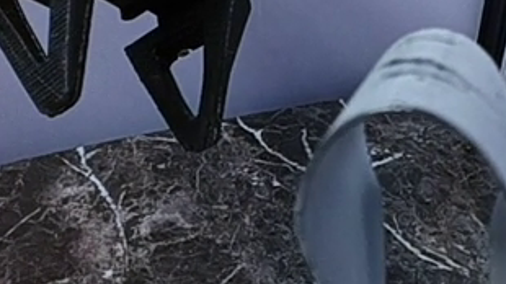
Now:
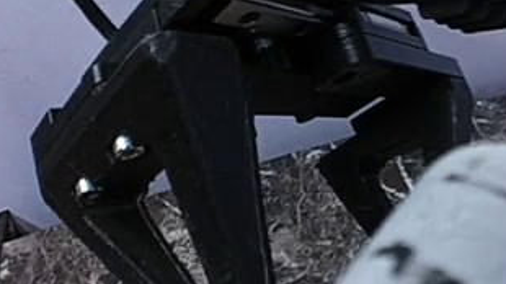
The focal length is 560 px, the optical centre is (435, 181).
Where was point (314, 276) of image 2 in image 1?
[206, 237]
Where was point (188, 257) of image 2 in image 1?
[81, 212]
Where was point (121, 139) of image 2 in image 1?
out of view
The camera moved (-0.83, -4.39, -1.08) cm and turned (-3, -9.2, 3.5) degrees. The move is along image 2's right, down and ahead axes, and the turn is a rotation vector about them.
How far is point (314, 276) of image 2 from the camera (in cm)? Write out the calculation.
Match in image 1: (206, 237)
Lens distortion: too large to triangulate
Depth: about 41.5 cm
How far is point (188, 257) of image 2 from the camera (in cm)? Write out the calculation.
Match in image 1: (81, 212)
Lens distortion: too large to triangulate
Depth: about 42.7 cm
